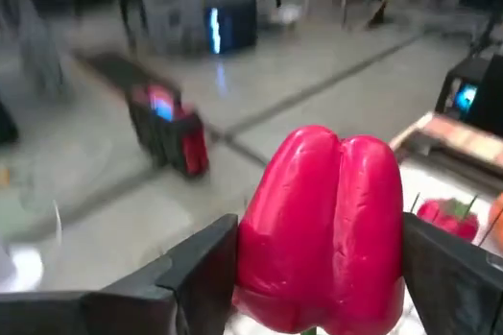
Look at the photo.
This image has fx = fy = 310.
(1) I'd like to know the width of the red pepper near [319, 262]. (Unit: m) A rough figure will do. Digits only.
Solution: 0.05
(2) What's the range from the camera to the red pepper near [319, 262] in m? A rough figure will do. Digits only.
Solution: 0.09
